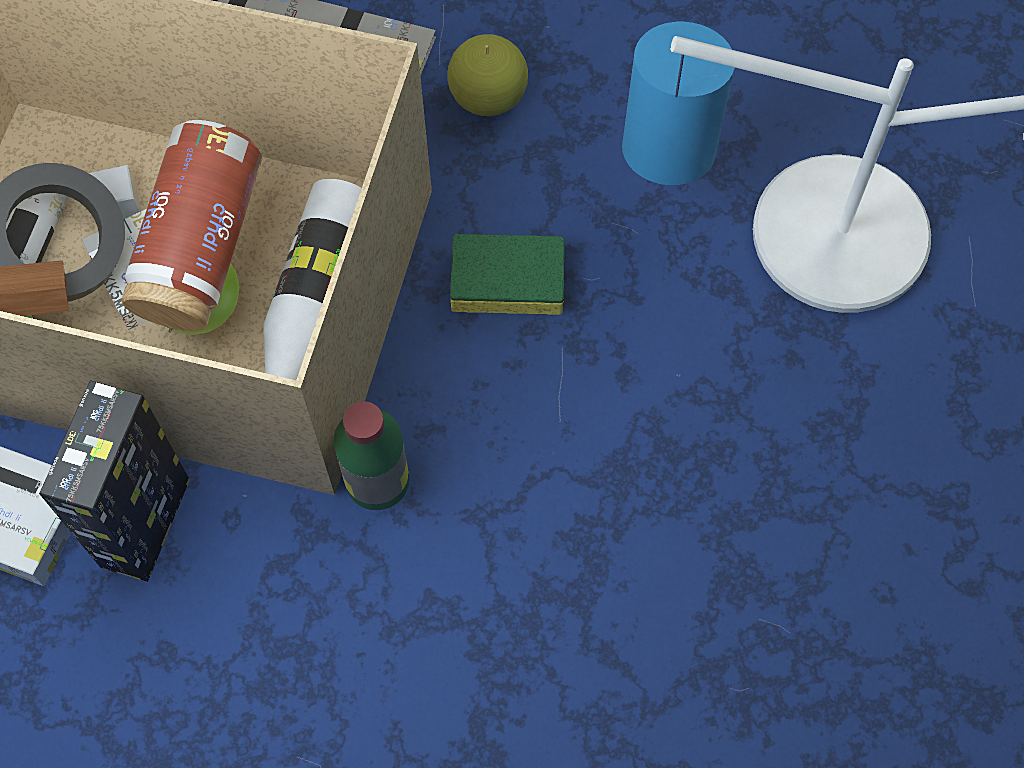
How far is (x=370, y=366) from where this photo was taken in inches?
51.34

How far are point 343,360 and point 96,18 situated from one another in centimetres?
36.0

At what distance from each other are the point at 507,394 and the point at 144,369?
32.6 centimetres

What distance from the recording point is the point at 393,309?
134.7cm

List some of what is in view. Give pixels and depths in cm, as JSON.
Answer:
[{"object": "jar", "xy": [191, 225], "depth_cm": 118.3}, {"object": "box", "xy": [116, 481], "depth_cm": 111.9}]

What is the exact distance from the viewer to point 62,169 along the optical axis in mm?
1279

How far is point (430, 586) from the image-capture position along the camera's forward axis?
124.8cm

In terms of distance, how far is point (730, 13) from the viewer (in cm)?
147.6

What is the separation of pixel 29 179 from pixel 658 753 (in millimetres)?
684

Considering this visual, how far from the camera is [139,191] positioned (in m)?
1.40

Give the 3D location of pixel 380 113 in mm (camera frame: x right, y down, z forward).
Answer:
(-110, -226, 1292)

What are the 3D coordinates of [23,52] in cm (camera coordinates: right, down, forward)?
(-42.6, -28.9, 134.9)

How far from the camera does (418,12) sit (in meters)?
1.48

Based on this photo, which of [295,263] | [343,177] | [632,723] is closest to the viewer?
[632,723]

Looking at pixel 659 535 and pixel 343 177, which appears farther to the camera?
pixel 343 177

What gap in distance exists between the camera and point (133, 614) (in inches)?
48.79

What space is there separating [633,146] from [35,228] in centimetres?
51.8

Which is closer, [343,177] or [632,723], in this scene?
[632,723]
